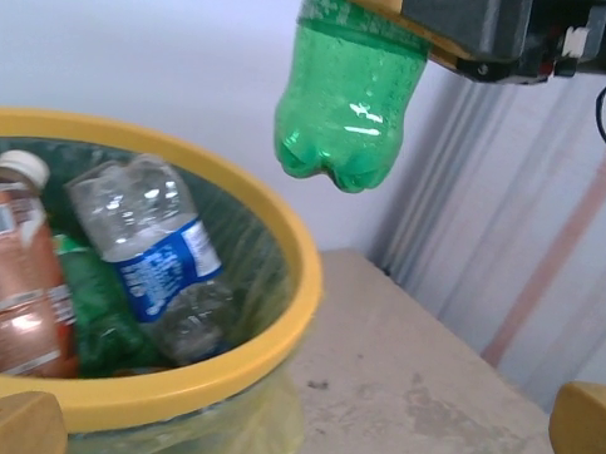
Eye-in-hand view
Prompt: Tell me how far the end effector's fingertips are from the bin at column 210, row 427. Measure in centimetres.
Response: Roughly 12.9 centimetres.

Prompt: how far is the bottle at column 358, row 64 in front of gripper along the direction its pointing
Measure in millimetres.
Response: Roughly 152 millimetres.

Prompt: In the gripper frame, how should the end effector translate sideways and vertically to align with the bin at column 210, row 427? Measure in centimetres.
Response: Left by 3.9 centimetres, down by 9.3 centimetres.

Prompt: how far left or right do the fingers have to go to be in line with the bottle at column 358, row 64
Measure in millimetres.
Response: Right by 24 millimetres.

